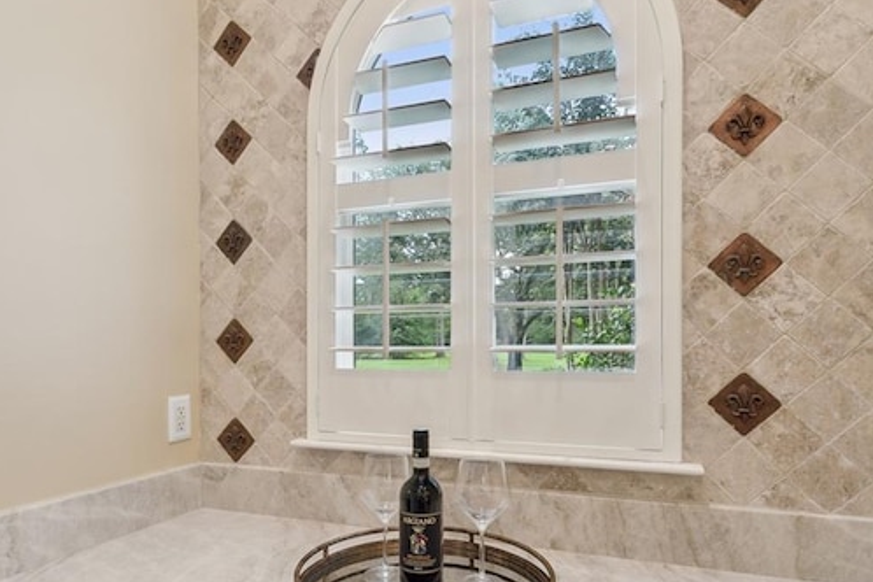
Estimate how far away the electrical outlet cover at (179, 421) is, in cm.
161.0
